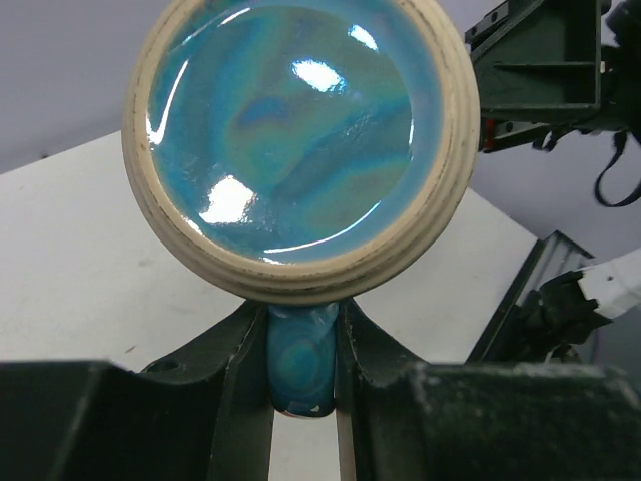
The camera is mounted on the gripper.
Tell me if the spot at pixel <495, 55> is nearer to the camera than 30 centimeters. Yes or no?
yes
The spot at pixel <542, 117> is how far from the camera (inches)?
Depth: 7.9 inches.
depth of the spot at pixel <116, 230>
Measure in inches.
It's roughly 23.0 inches from the lens.
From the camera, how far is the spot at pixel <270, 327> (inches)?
The camera is 4.0 inches from the spot at pixel <270, 327>.
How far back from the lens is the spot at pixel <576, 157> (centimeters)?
About 74.2 centimeters.
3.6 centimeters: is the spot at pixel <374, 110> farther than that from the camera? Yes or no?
yes
